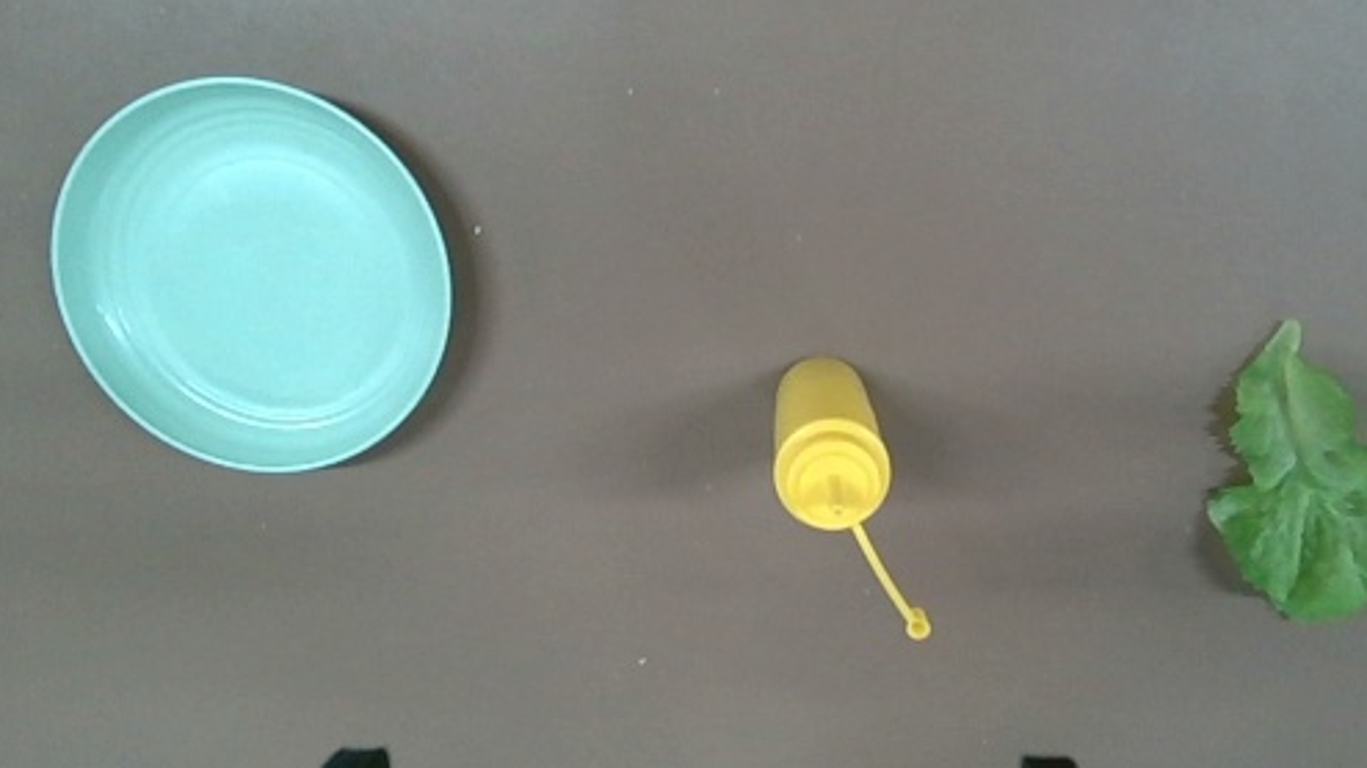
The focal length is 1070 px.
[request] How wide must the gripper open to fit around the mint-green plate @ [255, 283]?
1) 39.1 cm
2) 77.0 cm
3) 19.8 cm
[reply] 3)
